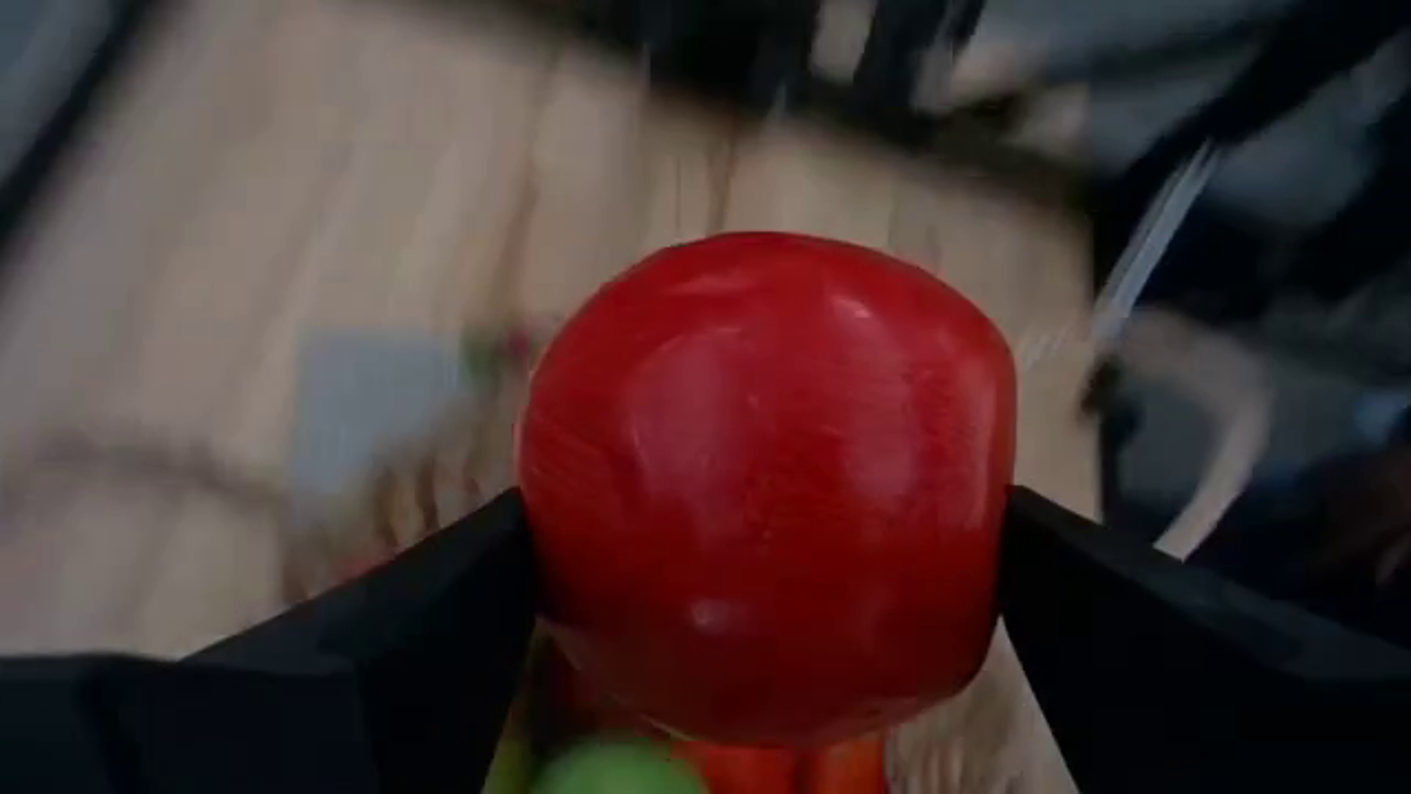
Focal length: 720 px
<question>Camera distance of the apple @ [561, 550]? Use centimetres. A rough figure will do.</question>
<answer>9</answer>
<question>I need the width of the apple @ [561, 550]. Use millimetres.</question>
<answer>63</answer>
